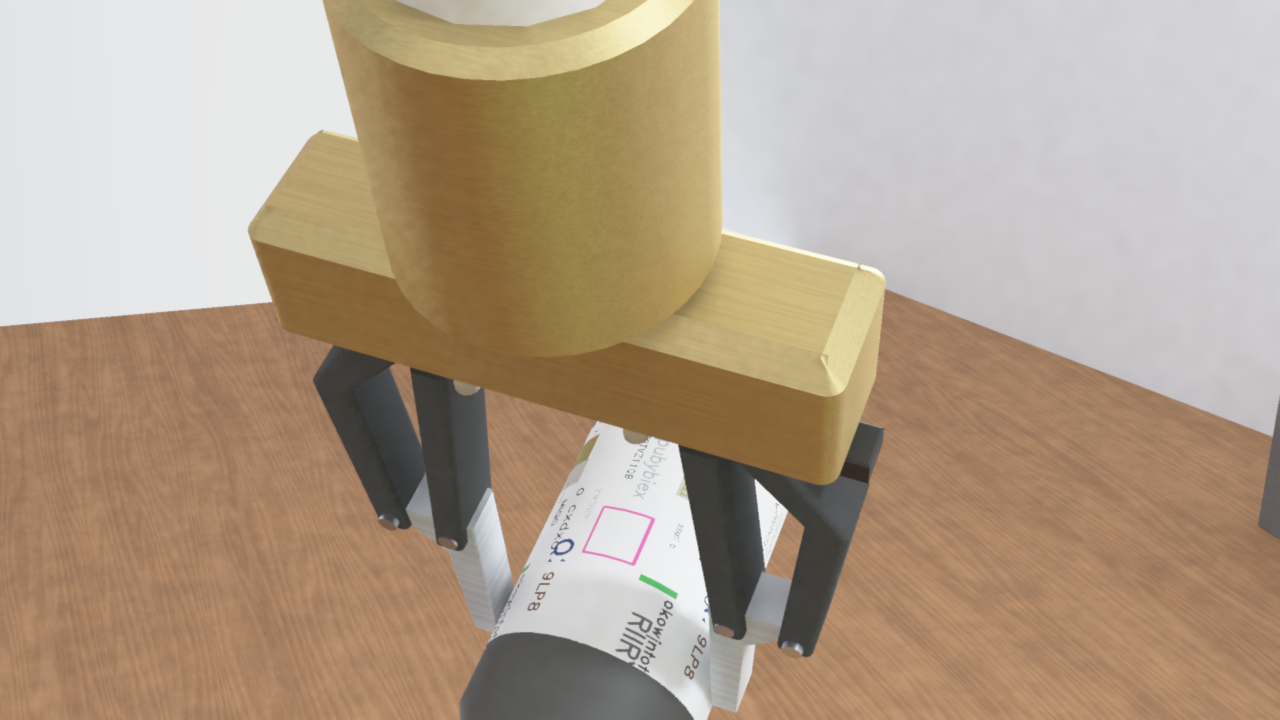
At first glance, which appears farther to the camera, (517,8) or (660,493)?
(660,493)

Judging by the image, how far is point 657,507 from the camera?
1.300ft

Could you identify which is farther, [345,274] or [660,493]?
[660,493]

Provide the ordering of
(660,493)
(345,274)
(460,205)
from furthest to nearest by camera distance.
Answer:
(660,493), (345,274), (460,205)

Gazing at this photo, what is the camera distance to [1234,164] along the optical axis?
336.8cm

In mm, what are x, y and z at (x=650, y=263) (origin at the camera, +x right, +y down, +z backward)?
(2, -15, -257)

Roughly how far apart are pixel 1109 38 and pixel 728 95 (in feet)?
4.38

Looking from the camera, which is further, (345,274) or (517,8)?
(345,274)

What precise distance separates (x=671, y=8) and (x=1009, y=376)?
11.731ft

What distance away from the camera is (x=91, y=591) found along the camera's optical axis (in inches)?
105.68

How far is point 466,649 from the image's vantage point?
2.54 m

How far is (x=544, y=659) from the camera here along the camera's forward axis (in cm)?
37.4

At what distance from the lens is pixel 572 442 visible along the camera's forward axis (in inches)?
129.90

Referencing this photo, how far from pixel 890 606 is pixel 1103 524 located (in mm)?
537

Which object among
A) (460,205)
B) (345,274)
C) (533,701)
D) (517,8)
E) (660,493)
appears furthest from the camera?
(660,493)

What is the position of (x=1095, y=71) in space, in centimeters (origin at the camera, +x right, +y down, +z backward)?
(98.4, -62.3, -361.0)

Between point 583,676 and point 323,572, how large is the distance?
2.46 m

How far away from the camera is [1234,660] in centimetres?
256.5

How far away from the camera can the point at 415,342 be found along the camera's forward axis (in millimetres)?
302

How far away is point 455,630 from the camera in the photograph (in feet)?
8.51

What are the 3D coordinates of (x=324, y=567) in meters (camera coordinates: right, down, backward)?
(-0.525, 0.345, -2.780)

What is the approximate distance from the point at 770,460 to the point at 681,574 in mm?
107

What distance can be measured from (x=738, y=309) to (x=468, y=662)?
2.29m
